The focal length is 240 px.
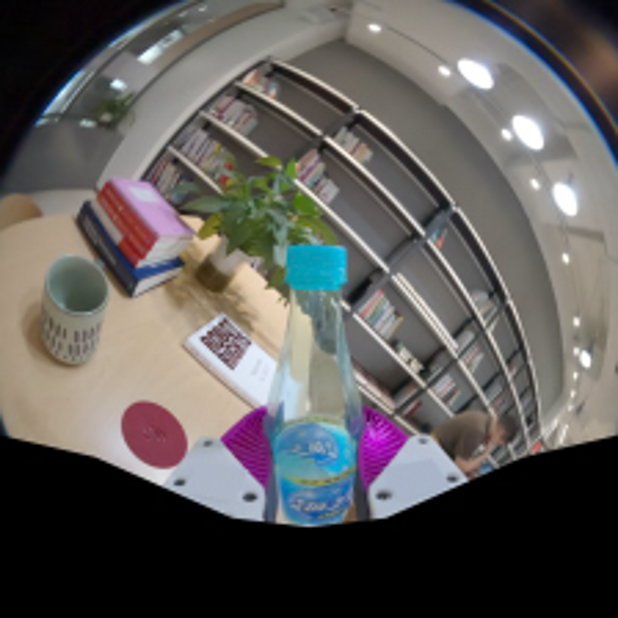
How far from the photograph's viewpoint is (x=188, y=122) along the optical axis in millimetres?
1395

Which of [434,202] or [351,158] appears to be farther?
[434,202]

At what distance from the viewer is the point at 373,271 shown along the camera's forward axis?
2.025 metres

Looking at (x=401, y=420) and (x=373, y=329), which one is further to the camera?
(x=401, y=420)

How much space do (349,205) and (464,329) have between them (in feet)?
5.509

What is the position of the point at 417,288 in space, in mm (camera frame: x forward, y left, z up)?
(2046, -986, 183)

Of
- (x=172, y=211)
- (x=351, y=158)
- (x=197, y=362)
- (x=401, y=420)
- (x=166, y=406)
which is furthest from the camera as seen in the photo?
(x=401, y=420)

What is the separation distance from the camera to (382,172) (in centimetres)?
177.5

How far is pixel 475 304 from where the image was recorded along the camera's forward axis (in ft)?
6.159

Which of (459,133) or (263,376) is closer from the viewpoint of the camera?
(263,376)

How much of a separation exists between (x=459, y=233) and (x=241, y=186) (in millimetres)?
2115

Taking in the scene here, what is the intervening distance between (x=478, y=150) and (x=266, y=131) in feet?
7.205

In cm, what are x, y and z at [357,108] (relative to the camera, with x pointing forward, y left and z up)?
(137.4, -37.4, 157.5)

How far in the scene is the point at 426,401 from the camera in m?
2.434

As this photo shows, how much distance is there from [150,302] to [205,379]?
0.571 feet

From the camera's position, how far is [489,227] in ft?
6.099

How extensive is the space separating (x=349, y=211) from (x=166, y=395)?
1945 mm

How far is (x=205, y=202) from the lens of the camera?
1.424 feet

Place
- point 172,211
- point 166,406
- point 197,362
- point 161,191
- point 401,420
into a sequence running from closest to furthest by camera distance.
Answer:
point 166,406
point 197,362
point 172,211
point 161,191
point 401,420

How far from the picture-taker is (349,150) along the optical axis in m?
1.586

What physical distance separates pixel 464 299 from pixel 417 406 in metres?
1.207

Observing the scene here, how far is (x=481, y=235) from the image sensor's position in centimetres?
189.4

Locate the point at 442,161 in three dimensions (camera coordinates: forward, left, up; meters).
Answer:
(1.706, -1.266, 1.401)
